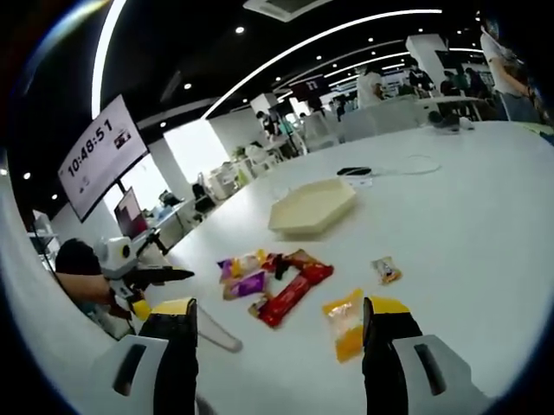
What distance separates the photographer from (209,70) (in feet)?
9.058

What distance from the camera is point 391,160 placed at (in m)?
0.477

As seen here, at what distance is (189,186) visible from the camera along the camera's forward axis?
14.459 ft

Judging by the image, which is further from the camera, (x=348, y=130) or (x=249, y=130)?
(x=249, y=130)

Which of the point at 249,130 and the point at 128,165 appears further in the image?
the point at 249,130

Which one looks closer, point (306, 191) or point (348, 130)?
point (306, 191)

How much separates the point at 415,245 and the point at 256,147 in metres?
3.568

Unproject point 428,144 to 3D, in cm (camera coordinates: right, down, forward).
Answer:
(51.9, -24.3, 44.9)

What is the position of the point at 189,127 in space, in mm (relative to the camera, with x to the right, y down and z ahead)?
(-2624, -2490, 4348)

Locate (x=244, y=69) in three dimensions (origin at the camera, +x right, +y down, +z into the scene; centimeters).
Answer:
(-89.5, -359.0, 341.9)

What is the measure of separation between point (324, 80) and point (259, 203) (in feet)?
9.225

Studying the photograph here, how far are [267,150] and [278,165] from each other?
2.481 meters

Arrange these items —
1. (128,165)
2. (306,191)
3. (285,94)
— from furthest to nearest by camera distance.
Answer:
1. (285,94)
2. (128,165)
3. (306,191)

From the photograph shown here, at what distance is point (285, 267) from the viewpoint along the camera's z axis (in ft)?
0.963

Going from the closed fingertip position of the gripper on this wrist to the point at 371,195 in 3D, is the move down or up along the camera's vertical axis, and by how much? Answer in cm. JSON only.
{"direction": "up", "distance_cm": 9.6}

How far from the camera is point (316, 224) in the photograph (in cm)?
31.5

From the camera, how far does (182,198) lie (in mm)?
4293

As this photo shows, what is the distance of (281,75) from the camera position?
4.466 m

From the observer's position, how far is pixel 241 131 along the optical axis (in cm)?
540.3

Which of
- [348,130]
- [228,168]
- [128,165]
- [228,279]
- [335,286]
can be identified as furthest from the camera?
[228,168]

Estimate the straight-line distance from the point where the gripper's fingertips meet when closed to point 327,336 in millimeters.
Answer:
97

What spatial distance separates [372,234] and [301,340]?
0.194 metres

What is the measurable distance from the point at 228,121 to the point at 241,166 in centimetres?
234.2

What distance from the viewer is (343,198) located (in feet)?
1.304

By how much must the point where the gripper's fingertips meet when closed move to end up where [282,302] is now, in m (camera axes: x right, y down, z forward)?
(-0.009, 0.061, 0.095)

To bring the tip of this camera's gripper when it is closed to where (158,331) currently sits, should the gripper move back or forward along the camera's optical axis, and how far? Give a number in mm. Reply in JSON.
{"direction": "back", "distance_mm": 67}

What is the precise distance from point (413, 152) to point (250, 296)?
24.08 inches
